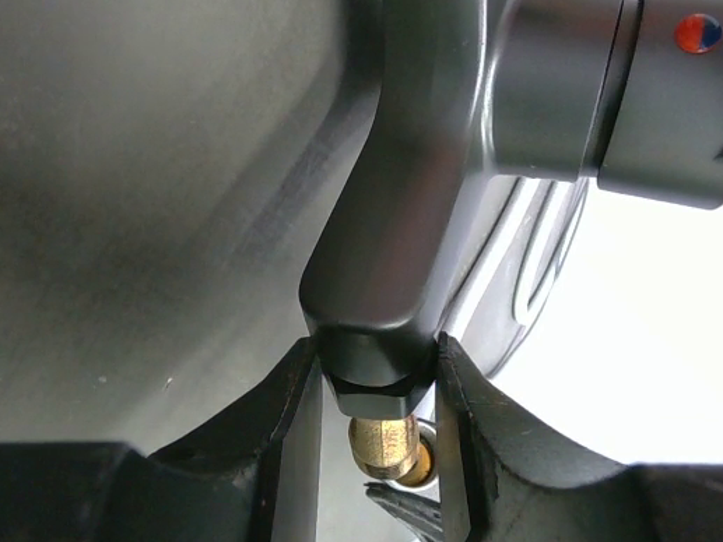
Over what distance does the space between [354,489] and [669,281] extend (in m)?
0.668

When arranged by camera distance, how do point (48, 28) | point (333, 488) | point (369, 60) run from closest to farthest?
1. point (48, 28)
2. point (369, 60)
3. point (333, 488)

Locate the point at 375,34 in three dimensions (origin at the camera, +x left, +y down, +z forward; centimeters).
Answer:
(-0.4, -7.0, 16.2)

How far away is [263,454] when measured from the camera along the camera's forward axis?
0.075 metres

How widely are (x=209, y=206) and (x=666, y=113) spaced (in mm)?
109

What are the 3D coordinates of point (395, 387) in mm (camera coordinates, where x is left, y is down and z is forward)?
(-8, 28, 129)

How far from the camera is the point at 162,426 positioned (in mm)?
140

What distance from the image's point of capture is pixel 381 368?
122mm

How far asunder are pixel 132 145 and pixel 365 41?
0.273 feet

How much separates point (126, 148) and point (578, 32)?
10.6 cm

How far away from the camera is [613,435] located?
0.744 meters

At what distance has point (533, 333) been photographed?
698mm

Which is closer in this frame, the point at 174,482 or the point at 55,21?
the point at 174,482

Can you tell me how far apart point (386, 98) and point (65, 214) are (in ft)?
0.253

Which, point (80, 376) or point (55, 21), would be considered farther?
point (80, 376)

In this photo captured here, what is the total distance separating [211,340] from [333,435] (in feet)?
0.402

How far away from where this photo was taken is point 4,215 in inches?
3.43

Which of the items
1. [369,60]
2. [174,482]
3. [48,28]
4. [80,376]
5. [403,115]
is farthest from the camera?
[369,60]

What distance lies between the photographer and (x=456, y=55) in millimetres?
126

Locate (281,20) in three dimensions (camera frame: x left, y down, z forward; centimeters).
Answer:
(1.8, -5.7, 12.6)

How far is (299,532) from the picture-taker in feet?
0.307

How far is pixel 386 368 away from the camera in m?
0.122
